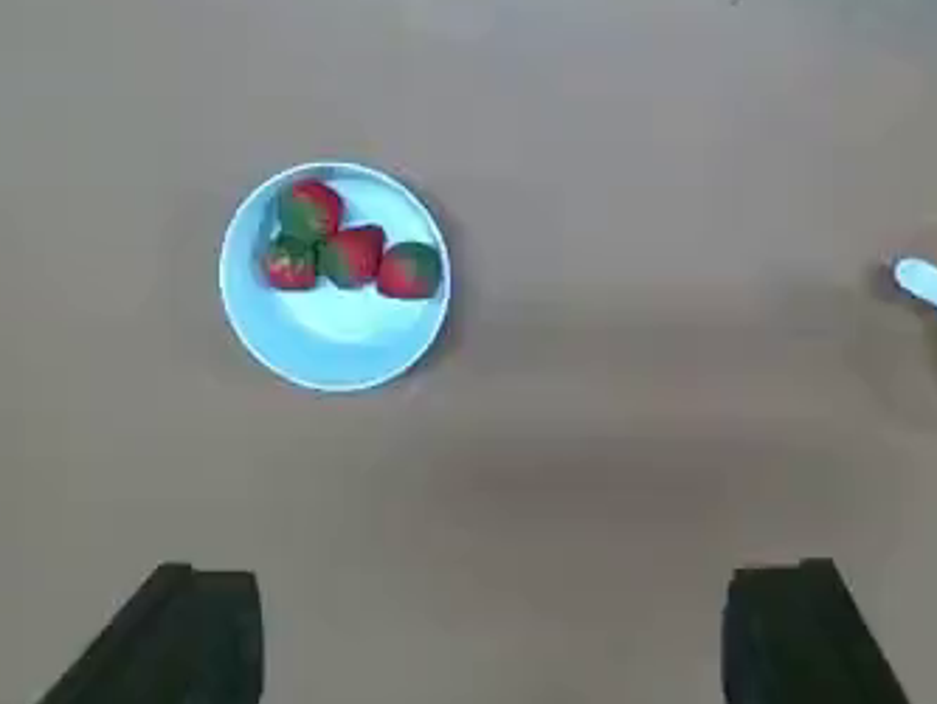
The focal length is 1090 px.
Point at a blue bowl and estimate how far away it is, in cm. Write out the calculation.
Position in the image: (327, 336)
Endpoints: (334, 164), (334, 390)
Size in pixels = 390 − 164 = 226 px
Real size ≈ 11.9 cm
Depth = focal length × real size ÷ size in pixels = 1090 × 11.9 ÷ 226 = 57.4 cm
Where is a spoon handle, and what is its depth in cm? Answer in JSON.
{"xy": [915, 274], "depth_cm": 54.5}
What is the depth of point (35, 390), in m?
0.618
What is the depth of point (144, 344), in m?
0.614
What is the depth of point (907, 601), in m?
0.629
